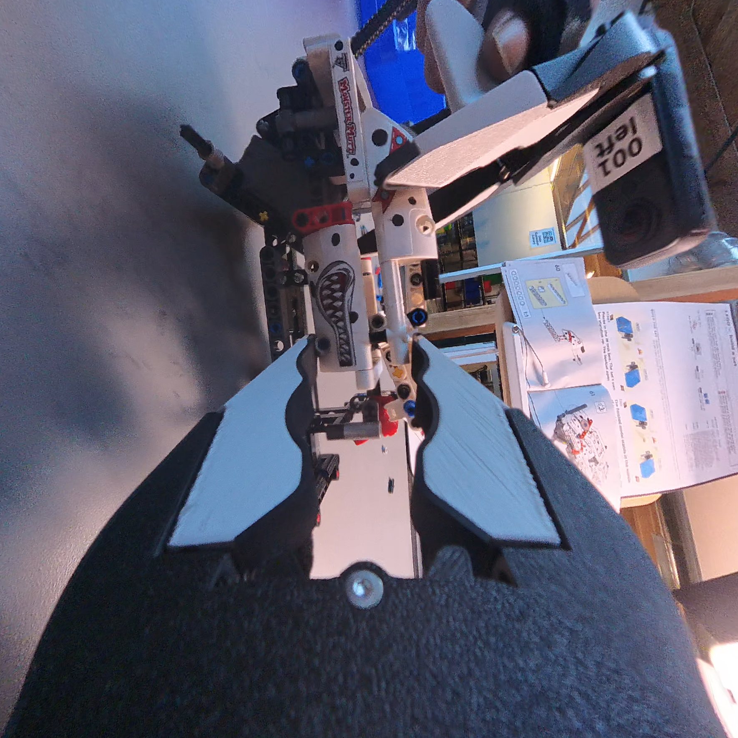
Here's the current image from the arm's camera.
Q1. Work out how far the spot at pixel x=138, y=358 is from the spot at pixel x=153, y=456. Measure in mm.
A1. 34

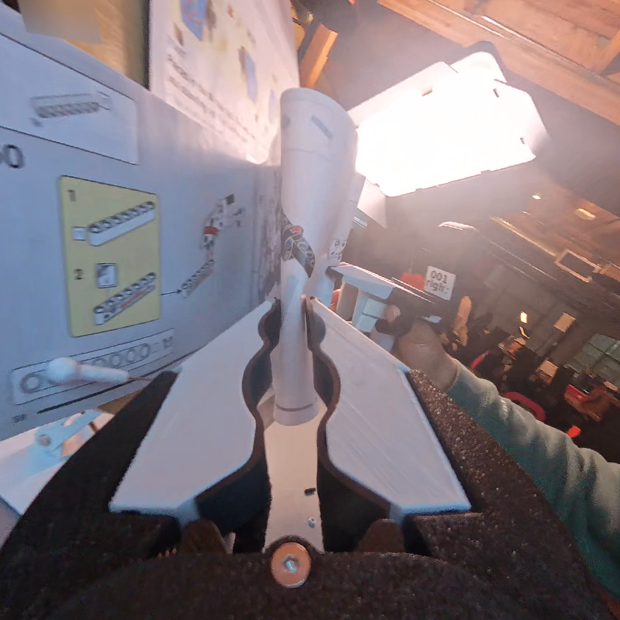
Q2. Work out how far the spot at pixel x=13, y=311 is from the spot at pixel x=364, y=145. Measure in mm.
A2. 619

